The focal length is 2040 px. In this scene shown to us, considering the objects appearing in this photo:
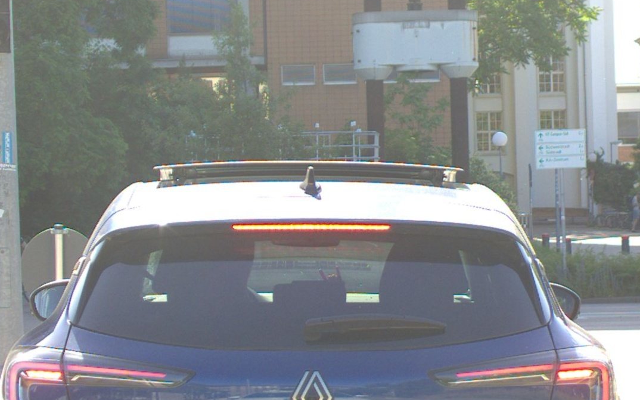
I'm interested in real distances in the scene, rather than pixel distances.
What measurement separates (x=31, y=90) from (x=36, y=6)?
2.41 metres

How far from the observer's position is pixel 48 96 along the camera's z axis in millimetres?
52719

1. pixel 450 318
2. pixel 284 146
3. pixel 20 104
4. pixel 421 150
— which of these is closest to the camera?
pixel 450 318

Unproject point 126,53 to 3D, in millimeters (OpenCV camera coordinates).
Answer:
(-6054, -4539, 64197)

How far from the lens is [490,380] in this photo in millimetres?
4913

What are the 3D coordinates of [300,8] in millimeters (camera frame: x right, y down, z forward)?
(-774, -7408, 79591)

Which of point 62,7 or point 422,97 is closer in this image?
point 62,7

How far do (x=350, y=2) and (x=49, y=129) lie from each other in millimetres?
27894

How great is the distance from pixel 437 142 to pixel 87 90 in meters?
17.4

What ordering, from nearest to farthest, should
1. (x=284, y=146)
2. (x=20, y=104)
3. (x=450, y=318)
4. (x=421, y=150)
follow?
(x=450, y=318), (x=284, y=146), (x=20, y=104), (x=421, y=150)

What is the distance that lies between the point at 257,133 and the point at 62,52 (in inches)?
524

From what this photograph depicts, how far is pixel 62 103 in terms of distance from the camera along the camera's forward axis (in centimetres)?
5274

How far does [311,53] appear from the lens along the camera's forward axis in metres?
79.6

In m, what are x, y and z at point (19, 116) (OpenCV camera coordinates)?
(-7.87, -2.17, 53.85)

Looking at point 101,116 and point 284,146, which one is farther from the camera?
point 101,116

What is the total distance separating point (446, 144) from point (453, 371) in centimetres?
5915

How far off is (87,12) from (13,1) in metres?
11.7

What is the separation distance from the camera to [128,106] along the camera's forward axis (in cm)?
6154

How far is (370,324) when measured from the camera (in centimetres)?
485

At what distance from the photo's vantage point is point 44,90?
5270 centimetres

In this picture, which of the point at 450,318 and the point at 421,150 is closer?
the point at 450,318

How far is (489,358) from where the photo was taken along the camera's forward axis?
500 centimetres

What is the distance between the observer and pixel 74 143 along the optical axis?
53374mm
